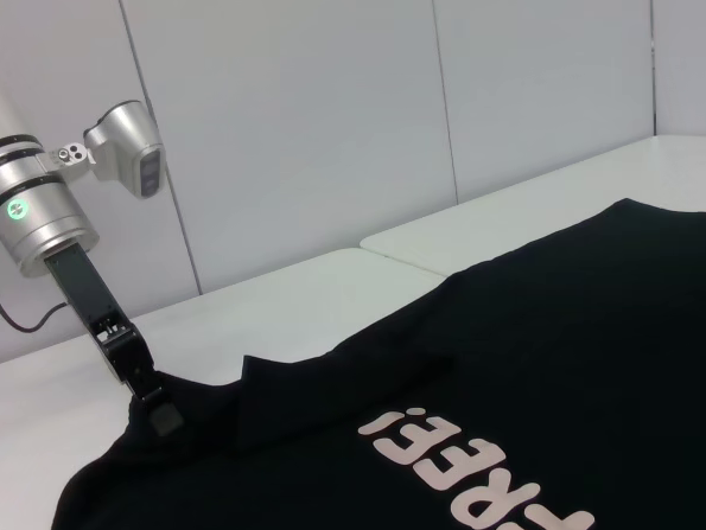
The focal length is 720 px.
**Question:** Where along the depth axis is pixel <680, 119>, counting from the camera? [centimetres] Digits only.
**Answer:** 109.9

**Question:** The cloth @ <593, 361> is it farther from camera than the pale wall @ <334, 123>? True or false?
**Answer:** False.

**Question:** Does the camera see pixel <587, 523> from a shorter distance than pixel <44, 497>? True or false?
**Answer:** True.

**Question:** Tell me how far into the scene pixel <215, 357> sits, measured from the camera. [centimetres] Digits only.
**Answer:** 65.9

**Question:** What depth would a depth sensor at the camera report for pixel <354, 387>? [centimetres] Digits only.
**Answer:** 53.8

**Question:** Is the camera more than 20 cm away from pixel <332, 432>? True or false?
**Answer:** True.

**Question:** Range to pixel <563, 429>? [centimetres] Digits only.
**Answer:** 44.7

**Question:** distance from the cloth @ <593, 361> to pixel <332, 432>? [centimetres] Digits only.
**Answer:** 19.5

